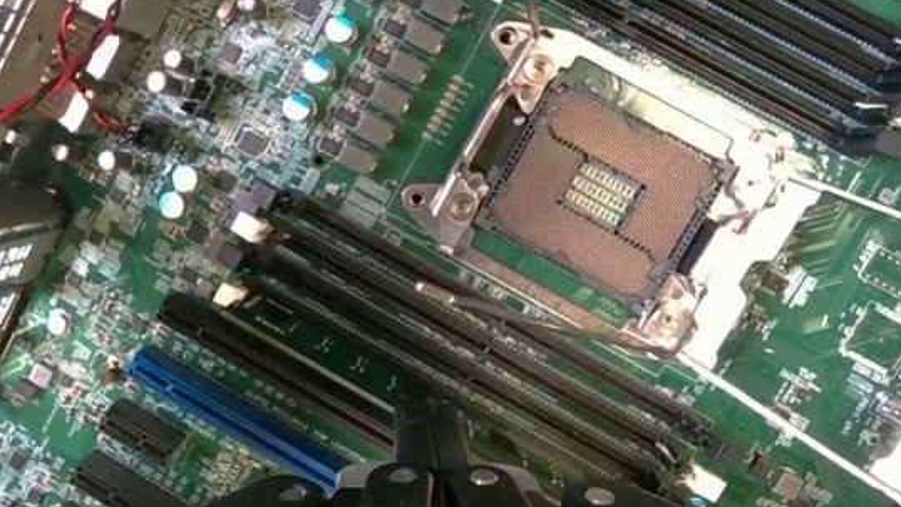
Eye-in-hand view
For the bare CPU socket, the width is 5.8 cm.
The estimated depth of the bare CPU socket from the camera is 19.8 cm.
